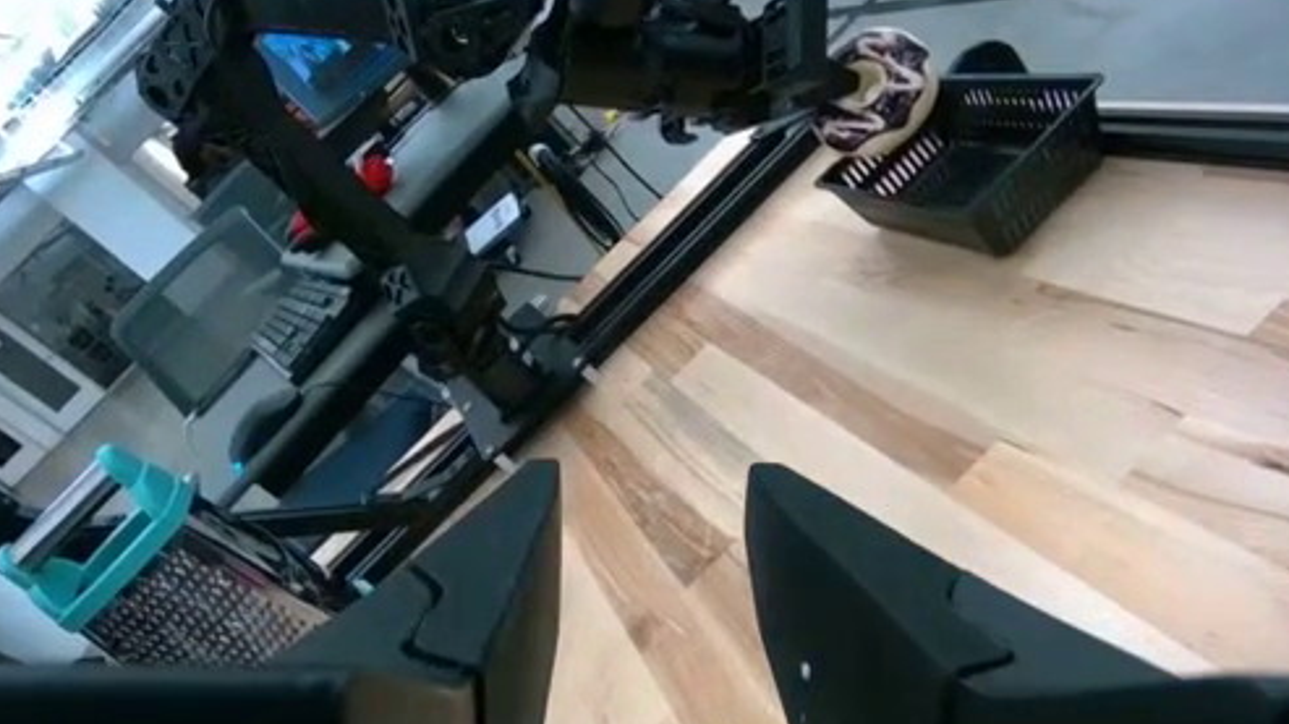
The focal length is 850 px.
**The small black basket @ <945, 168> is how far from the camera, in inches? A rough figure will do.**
24 inches.

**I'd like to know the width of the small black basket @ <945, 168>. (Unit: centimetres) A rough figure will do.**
17 centimetres.

